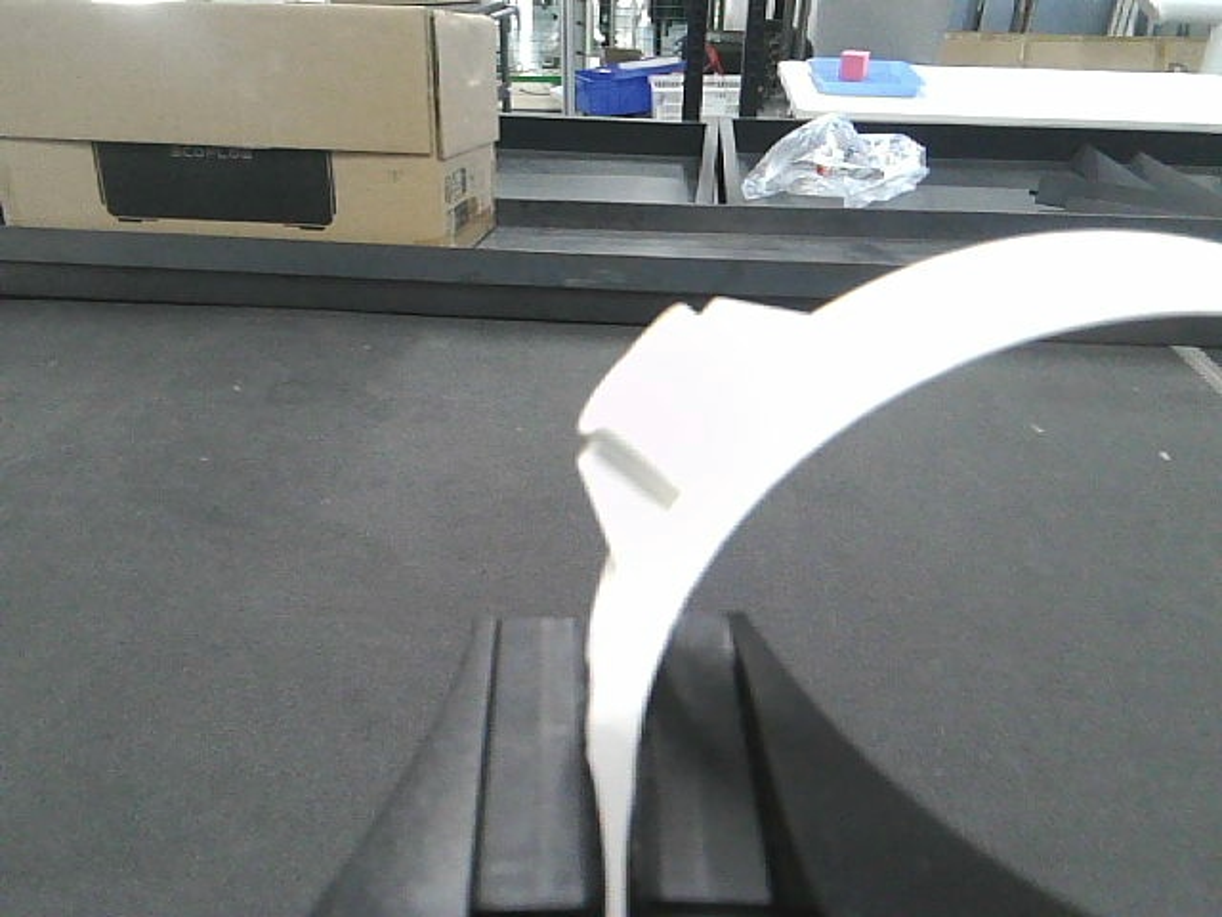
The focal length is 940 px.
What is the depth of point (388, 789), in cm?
48.9
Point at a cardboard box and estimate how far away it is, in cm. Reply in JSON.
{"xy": [218, 119], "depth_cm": 92.7}
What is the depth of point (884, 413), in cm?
82.6
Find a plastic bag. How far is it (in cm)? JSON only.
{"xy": [825, 161], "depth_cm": 163.7}
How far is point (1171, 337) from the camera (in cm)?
94.4
